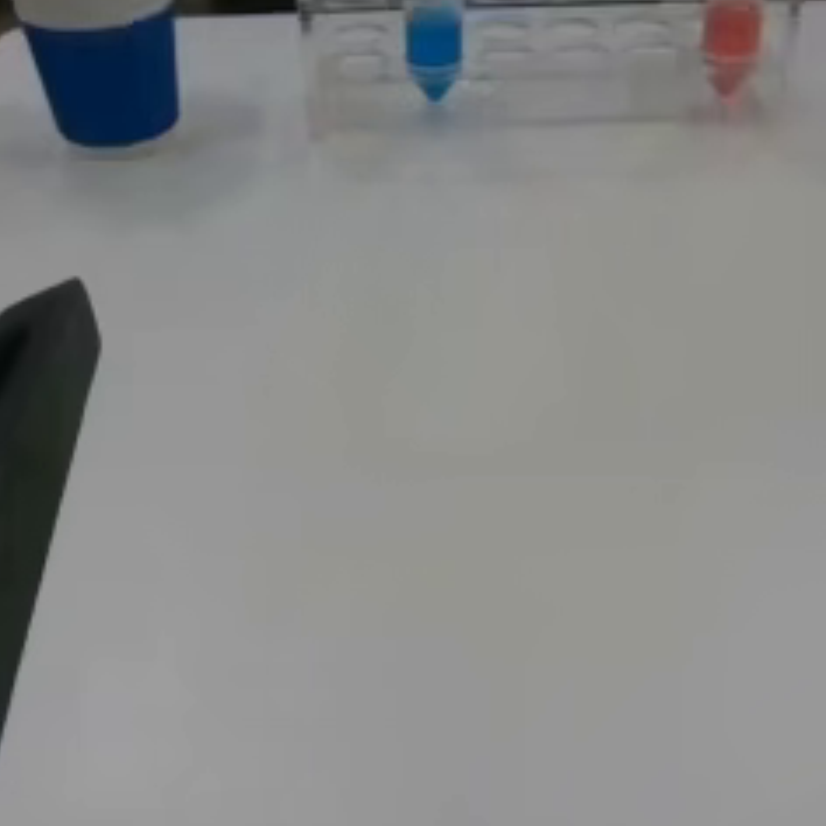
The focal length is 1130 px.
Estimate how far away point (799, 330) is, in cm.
42.7
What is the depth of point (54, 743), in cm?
29.3
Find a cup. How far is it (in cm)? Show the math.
Position in the image: (124, 92)
Edges: (28, 39), (171, 34)
Size in the image = sqrt((171 - 28)^2 + (39 - 34)^2) = 143 px
Physical size ≈ 6.3 cm
Distance from the camera = focal length * physical size / size in the image = 1130 * 6.3 / 143 = 49.8 cm
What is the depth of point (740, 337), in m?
0.42
